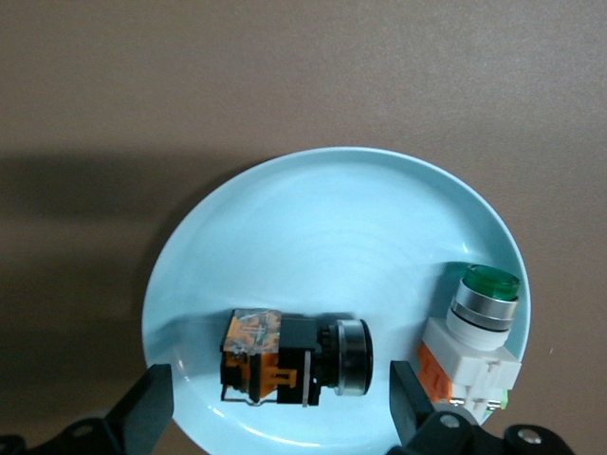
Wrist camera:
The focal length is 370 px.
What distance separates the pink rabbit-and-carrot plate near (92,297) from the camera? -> No pink rabbit-and-carrot plate in view, so I can't say.
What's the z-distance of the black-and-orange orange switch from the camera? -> 158 millimeters
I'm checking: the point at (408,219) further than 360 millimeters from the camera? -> no
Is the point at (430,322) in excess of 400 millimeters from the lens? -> no
